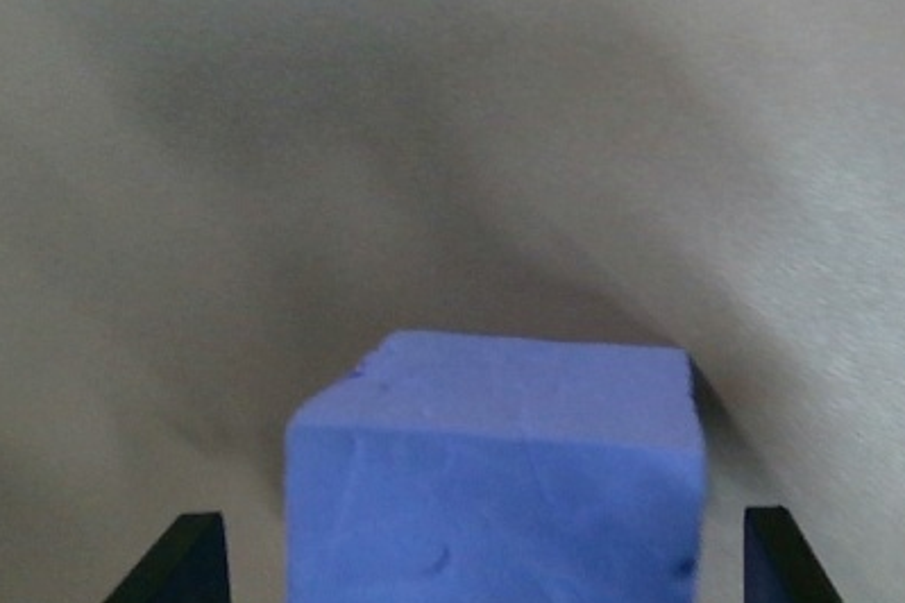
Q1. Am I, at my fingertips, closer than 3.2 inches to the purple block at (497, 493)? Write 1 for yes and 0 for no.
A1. 1

